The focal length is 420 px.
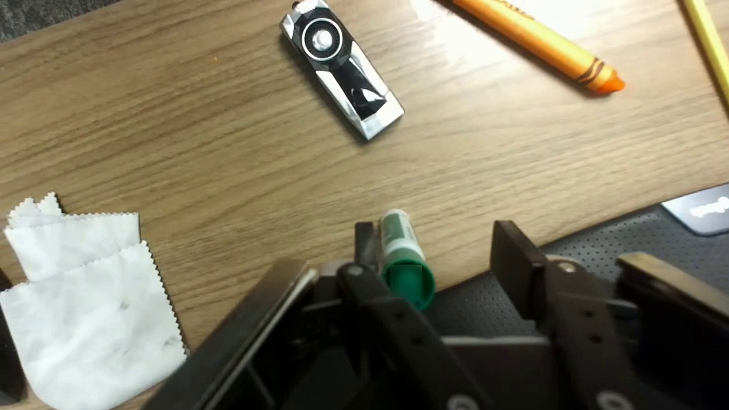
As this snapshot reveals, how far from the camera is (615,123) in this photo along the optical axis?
0.237m

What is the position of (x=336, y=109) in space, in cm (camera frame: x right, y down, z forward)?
(-1.7, -5.7, 24.8)

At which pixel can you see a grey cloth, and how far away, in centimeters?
(86, 308), 26.6 centimeters

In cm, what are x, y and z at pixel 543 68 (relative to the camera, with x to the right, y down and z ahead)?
(10.1, -7.8, 23.6)

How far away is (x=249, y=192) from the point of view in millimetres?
258

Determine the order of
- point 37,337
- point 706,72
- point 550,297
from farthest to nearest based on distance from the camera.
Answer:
point 37,337, point 706,72, point 550,297

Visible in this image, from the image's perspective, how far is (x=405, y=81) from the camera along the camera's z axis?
0.796 ft

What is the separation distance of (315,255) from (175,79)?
13.6 centimetres

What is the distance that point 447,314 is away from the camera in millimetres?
243

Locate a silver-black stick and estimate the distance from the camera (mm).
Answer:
(342,68), 227 mm

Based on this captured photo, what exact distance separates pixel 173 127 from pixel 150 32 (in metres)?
0.057

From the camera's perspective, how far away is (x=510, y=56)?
0.237 metres

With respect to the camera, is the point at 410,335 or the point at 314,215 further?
the point at 314,215

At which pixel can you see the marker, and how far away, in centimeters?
(400,236), 18.8 centimeters

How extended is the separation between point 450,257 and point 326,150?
0.100m

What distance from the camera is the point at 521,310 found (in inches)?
5.51

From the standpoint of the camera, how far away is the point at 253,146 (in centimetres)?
25.4

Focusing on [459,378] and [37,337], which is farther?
[37,337]

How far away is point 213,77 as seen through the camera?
9.84 inches
